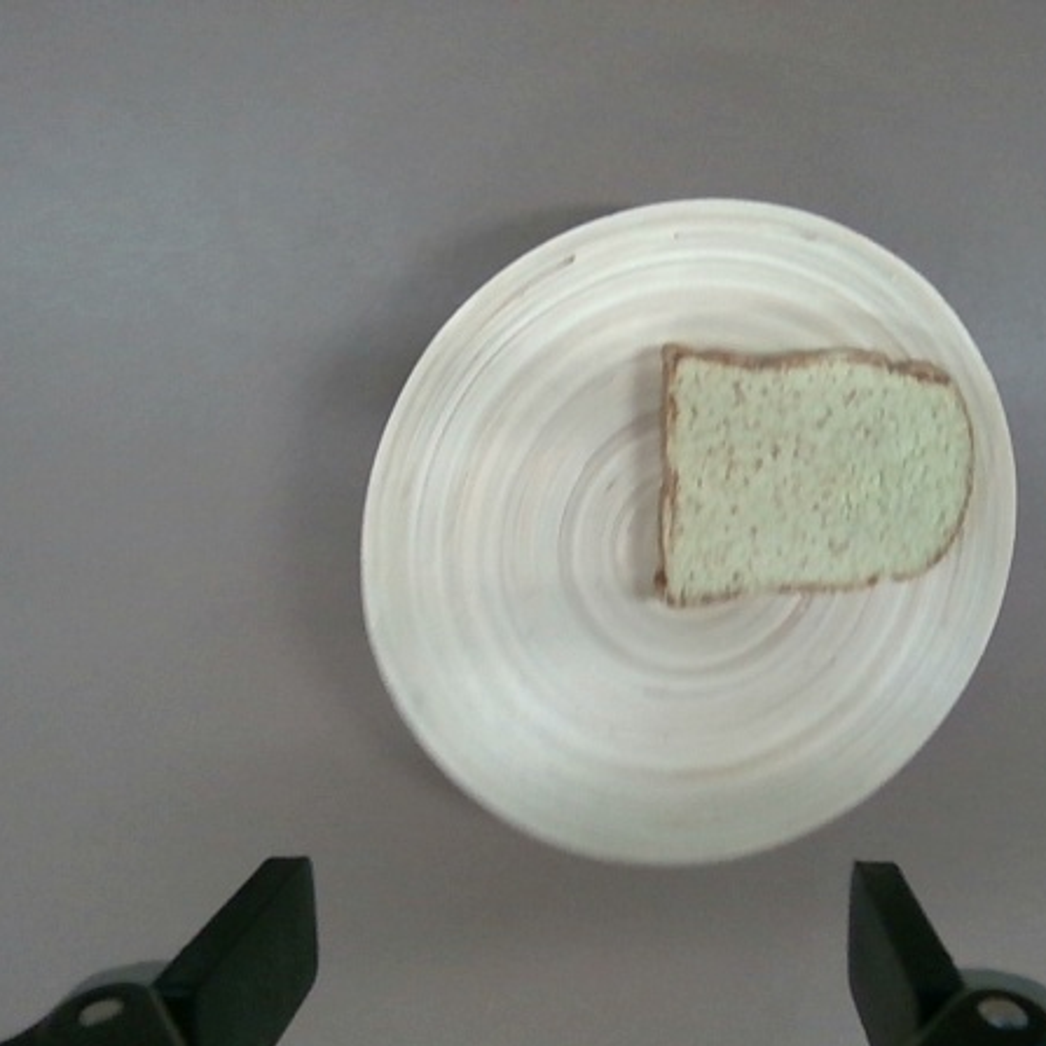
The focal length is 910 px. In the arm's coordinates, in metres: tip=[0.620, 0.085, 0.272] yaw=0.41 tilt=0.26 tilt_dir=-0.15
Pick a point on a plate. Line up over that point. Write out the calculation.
Plate: pixel (539, 588)
Where the gripper would land: (490, 591)
Error right in the image ≈ 0.023 m
Error up in the image ≈ -0.002 m
Image right, in the arm's axes = (cos(yaw), sin(yaw)) = (cos(0.41), sin(0.41)) = (0.917, 0.399)
Image up, in the arm's axes = (-sin(yaw), cos(yaw)) = (-0.399, 0.917)
Move = error right * image right + error up * image up = 0.023 * (0.917, 0.399) + (-0.002) * (-0.399, 0.917) = (0.022, 0.007) m
Goal = tip + move = (0.620, 0.085) + (0.022, 0.007) = (0.642, 0.092) m
Distance to move = sqrt(0.022^2 + 0.007^2) = 0.023 m
Lined up already (within 0.02 m)? 0.023 >= 0.02, so no
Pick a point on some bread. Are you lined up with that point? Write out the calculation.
Bread: pixel (817, 476)
Where the gripper would land: (490, 591)
Error right in the image ≈ 0.148 m
Error up in the image ≈ 0.046 m
Image right, in the arm's axes = (cos(yaw), sin(yaw)) = (cos(0.41), sin(0.41)) = (0.917, 0.399)
Image up, in the arm's axes = (-sin(yaw), cos(yaw)) = (-0.399, 0.917)
Move = error right * image right + error up * image up = 0.148 * (0.917, 0.399) + 0.046 * (-0.399, 0.917) = (0.117, 0.101) m
Goal = tip + move = (0.620, 0.085) + (0.117, 0.101) = (0.737, 0.186) m
Distance to move = sqrt(0.117^2 + 0.101^2) = 0.155 m
Lined up (within 0.02 m)? 0.155 >= 0.02, so no
